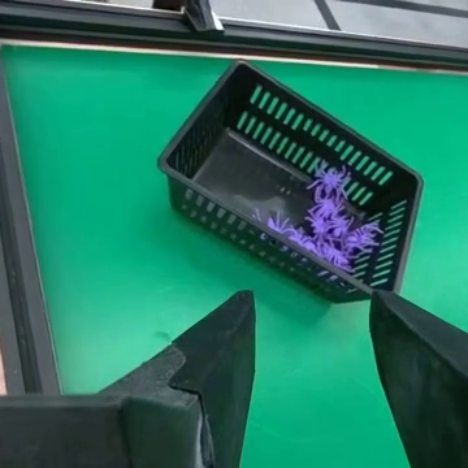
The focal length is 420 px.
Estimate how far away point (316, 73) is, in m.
0.391
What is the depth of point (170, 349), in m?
0.074
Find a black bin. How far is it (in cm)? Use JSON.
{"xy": [290, 182], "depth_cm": 31.3}
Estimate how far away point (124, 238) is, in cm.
24.1
